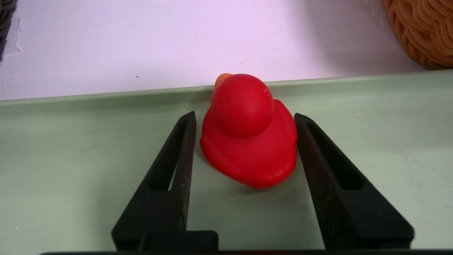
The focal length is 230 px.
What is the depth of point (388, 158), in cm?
12.0
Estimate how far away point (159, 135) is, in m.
0.128
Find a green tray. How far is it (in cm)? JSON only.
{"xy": [82, 142], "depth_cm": 12.8}
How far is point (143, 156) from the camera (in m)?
0.124
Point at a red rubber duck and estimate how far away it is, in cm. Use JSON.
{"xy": [249, 134], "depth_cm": 9.9}
